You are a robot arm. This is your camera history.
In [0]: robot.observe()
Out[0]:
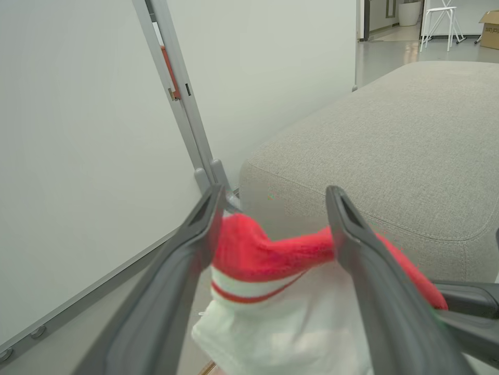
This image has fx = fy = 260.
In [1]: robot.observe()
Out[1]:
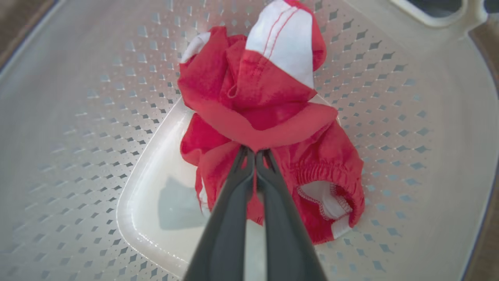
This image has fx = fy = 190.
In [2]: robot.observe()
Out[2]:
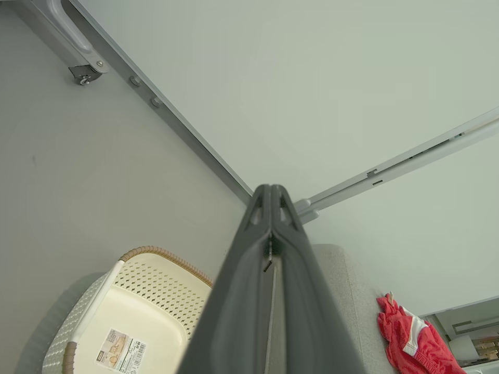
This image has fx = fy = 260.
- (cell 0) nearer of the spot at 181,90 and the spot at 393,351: The spot at 393,351.
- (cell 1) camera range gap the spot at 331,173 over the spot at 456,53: 2.1 inches.
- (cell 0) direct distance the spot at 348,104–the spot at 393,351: 30.8 inches.
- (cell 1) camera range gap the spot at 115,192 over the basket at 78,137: 2.4 inches.
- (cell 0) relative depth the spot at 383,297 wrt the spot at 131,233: -28.5 inches.
